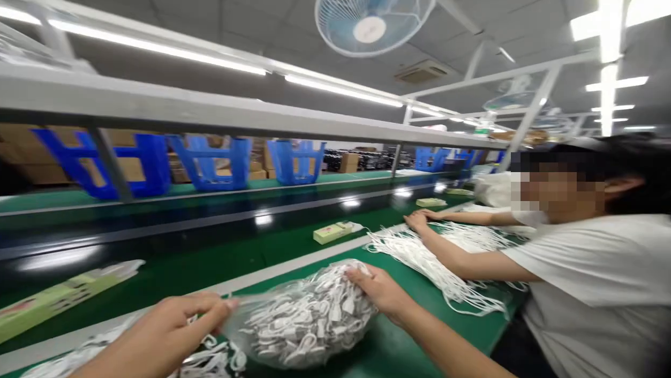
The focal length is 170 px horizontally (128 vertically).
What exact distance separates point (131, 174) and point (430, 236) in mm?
1452

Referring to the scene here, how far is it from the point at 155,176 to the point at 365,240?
122.9 centimetres

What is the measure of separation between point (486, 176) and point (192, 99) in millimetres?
1308

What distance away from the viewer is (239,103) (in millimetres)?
266

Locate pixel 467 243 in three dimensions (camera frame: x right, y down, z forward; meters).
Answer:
(0.473, 0.261, 0.619)

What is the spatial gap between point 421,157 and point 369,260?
107.17 inches

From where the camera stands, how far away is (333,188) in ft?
4.997

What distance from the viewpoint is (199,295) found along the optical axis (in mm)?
197

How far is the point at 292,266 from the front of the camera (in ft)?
1.515

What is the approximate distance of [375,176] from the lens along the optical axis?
179.3 centimetres

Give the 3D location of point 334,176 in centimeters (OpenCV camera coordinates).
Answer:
(-0.8, -15.8, 157.3)

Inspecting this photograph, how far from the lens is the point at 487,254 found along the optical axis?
426 mm

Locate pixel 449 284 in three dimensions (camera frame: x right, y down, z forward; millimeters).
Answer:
(277, 309, 419)

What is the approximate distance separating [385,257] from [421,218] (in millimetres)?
305

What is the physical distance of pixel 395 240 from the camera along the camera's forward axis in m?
0.598

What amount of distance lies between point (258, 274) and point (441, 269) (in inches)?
18.76

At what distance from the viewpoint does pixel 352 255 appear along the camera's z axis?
0.531 m

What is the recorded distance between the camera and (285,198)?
1.409 meters
